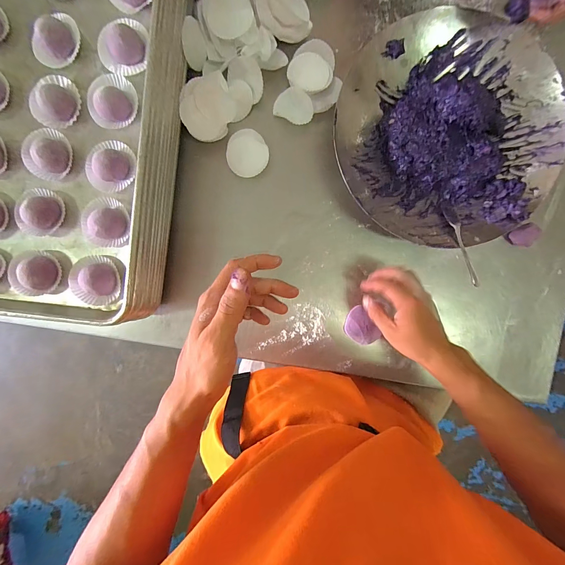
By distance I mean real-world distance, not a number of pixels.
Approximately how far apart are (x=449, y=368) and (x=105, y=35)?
0.56 metres

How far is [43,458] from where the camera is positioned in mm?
1329

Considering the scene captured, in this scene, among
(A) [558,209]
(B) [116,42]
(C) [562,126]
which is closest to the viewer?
(B) [116,42]

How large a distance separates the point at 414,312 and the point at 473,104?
28.1 centimetres

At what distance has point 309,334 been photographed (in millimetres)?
477

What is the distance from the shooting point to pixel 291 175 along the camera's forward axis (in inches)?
17.69

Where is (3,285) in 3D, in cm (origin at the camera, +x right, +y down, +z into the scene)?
(-34.4, 0.4, 36.7)

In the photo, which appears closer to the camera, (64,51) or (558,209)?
(64,51)

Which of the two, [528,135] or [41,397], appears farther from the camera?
[41,397]

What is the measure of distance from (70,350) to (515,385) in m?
1.51

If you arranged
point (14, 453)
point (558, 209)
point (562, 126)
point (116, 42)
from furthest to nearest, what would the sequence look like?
point (14, 453) > point (558, 209) > point (562, 126) > point (116, 42)

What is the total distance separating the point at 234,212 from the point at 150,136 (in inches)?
5.77

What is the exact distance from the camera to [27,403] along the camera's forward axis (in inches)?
53.33

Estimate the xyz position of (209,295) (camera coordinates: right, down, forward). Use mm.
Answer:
(-64, 11, 261)

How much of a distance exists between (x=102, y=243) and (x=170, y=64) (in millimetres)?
246

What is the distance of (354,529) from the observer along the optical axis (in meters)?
0.20

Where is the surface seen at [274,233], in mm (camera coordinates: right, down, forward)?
(-12, -76, 459)

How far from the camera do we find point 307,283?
0.47 meters

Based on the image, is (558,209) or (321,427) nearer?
(321,427)

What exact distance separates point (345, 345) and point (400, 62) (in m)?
0.42

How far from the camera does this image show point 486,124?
0.40m

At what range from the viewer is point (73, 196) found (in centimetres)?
37.0

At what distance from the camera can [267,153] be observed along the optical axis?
1.471 ft
